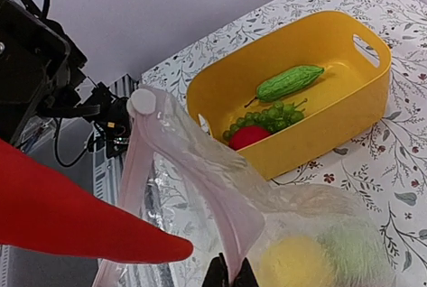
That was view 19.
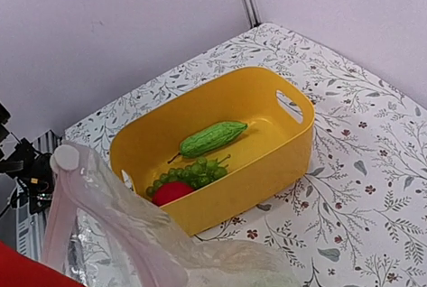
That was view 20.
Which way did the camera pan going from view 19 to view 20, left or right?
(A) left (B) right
B
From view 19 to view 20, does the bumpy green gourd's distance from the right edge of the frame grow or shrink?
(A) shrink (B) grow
B
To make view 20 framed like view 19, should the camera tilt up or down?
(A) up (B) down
B
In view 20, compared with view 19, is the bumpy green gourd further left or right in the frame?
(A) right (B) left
B
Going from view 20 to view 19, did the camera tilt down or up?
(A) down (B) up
A
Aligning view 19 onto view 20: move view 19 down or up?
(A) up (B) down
B
